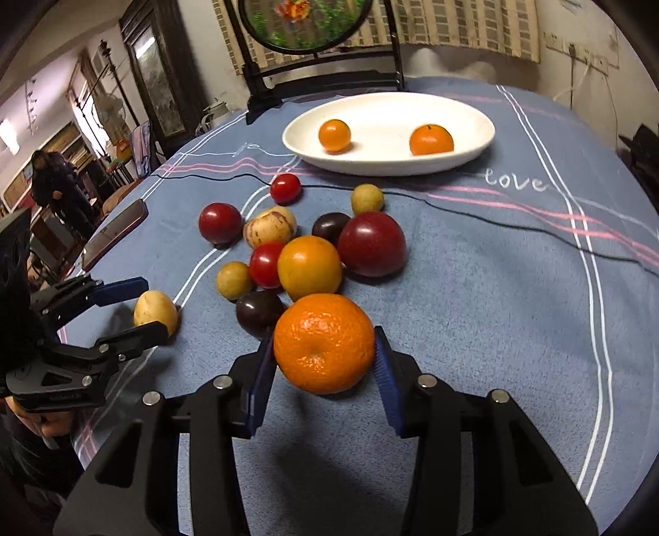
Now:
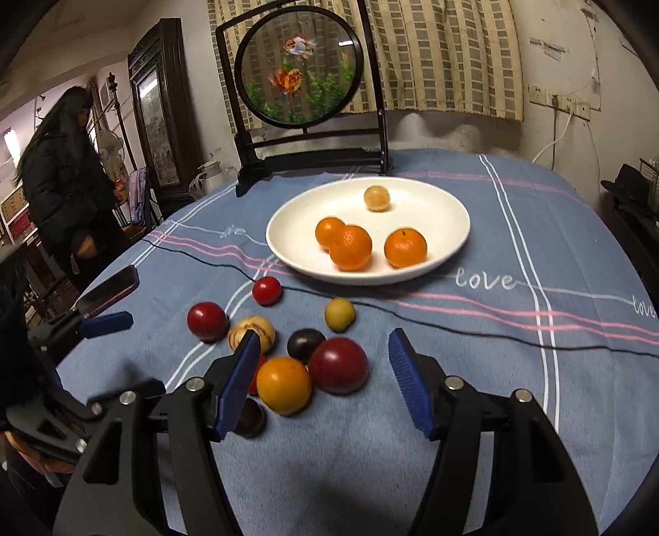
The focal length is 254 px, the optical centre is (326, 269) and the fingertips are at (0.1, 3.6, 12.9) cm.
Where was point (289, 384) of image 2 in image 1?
[316, 262]
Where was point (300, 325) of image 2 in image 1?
[324, 217]
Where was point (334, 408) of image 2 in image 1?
[369, 298]
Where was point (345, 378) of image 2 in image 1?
[382, 259]
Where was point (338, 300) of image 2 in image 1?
[365, 186]
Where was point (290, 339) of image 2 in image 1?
[315, 225]
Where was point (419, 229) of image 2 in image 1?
[445, 126]
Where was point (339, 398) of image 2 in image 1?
[374, 287]
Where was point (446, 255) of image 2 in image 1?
[475, 149]
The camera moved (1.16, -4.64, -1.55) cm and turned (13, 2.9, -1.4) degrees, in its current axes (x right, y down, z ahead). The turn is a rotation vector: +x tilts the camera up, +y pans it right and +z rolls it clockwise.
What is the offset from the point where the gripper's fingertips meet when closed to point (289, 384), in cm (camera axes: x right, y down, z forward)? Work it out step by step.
In image 1: (316, 262)
Lens distortion: too large to triangulate
Estimated depth ≈ 14.7 cm
Right of the camera ≈ -2.3 cm
Down from the camera ≈ 7.2 cm
Offset = (right, down, depth) − fingertips = (-2.3, 7.2, 14.7) − (0.1, 3.6, 12.9) = (-2.4, 3.6, 1.8) cm
Would the fingertips close on that exact spot? no
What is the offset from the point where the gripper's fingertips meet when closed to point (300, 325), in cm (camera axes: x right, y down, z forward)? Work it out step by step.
In image 1: (324, 217)
Lens distortion: small
Corrected for the turn = (324, 217) rotated by (-13, -2.9, 1.4) degrees = (312, 275)
Shift in y = 275 − 325 = -50 px
Pixels from centre = 275 − 269 = 6 px
Depth = (focal length × move down − pixels from centre × move ahead) ÷ shift = (254 × (-4.64) − 6 × (-1.55)) ÷ (-50) = (-1178.56 − (-9.3)) ÷ (-50) = -1169.26 ÷ (-50) = 23.4 cm
Right of the camera = (x − centre x) × depth ÷ focal length = (300 − 326) × 23.4 ÷ 254 = -2.4 cm
Down from the camera = (y − centre y) × depth ÷ focal length = (325 − 269) × 23.4 ÷ 254 = 5.2 cm
Offset = (right, down, depth) − fingertips = (-2.4, 5.2, 23.4) − (0.1, 3.6, 12.9) = (-2.5, 1.6, 10.5) cm
Would the fingertips close on that exact spot? no
